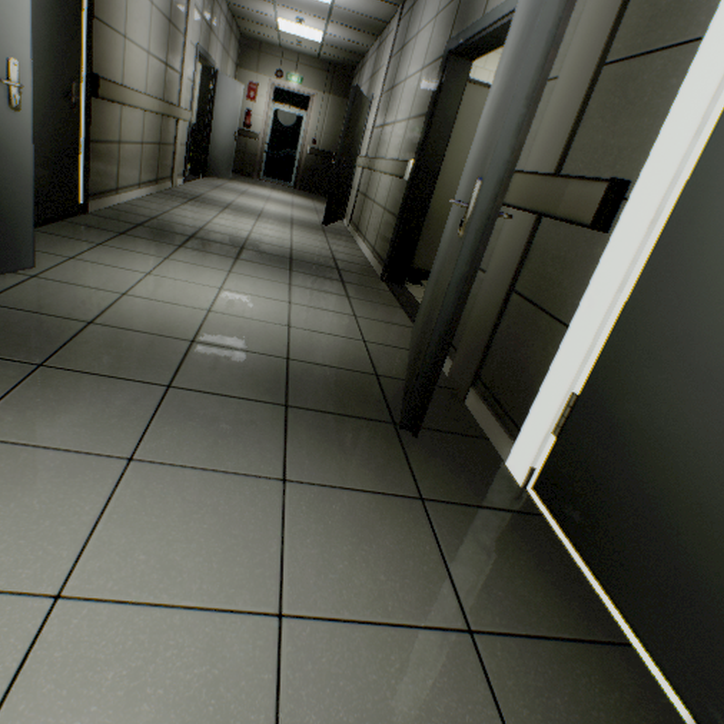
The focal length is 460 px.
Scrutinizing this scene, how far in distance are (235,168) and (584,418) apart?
1324cm

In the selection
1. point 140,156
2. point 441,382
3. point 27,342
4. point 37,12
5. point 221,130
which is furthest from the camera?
point 221,130

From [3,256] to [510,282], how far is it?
2658 mm

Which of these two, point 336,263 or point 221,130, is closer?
point 336,263

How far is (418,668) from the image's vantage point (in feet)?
3.56

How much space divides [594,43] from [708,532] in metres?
1.93

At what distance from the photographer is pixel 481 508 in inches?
67.4

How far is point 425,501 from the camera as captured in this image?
1.66 metres

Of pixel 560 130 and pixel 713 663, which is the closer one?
pixel 713 663

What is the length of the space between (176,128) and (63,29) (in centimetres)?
388

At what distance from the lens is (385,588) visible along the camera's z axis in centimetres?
126

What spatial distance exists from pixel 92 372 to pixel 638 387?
1992mm

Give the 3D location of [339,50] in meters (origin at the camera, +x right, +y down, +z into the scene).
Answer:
(-0.53, -7.15, 10.43)

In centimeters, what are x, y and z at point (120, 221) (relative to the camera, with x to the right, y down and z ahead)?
(-234, -137, 430)

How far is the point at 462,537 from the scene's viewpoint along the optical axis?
1.54 meters

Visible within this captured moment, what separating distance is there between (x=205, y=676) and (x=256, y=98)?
1385cm

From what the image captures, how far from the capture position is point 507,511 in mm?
1739

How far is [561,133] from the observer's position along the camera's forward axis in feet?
6.83

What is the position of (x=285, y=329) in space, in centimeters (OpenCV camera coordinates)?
(-48, -20, 283)

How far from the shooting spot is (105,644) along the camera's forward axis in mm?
932

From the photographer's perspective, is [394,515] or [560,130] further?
[560,130]

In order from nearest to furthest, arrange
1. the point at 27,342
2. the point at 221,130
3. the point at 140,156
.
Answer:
1. the point at 27,342
2. the point at 140,156
3. the point at 221,130

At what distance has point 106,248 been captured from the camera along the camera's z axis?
340 cm
